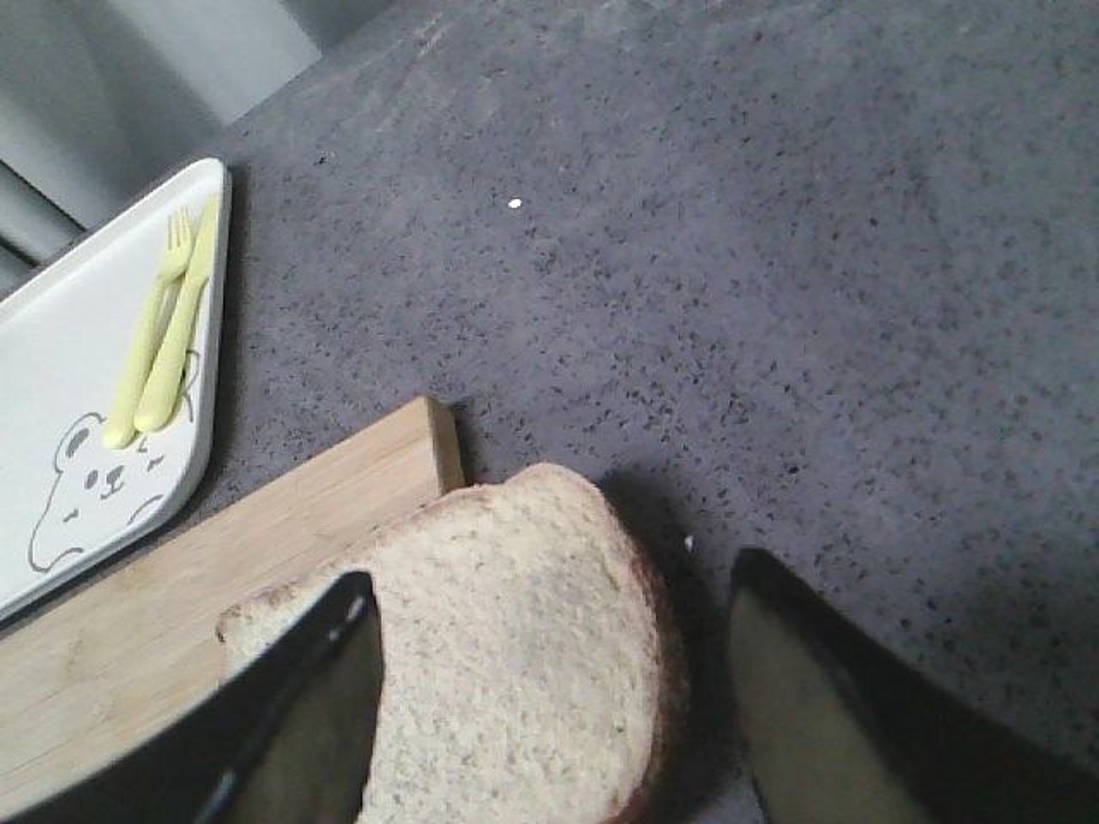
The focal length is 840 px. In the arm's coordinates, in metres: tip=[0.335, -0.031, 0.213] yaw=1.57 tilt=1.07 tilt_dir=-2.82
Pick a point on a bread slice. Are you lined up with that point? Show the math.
Bread slice: at (536, 685)
Spot straight below the gripper: (808, 772)
Offset right in the picture ≈ -0.051 m
Offset up in the picture ≈ 0.019 m
Picture right, in the arm's axes = (cos(yaw), sin(yaw)) = (cos(1.57), sin(1.57)) = (0.001, 1.000)
Picture up, in the arm's axes = (-sin(yaw), cos(yaw)) = (-1.000, 0.001)
Move = offset right × picture right + offset up × picture up = -0.051 × (0.001, 1.000) + 0.019 × (-1.000, 0.001) = (-0.019, -0.051) m
Target = tip + move = (0.335, -0.031) + (-0.019, -0.051) = (0.316, -0.082) m
Length of the move = √((-0.019)² + (-0.051)²) = 0.054 m
Lined up (within 0.02 m)? 0.054 ≥ 0.02, so no
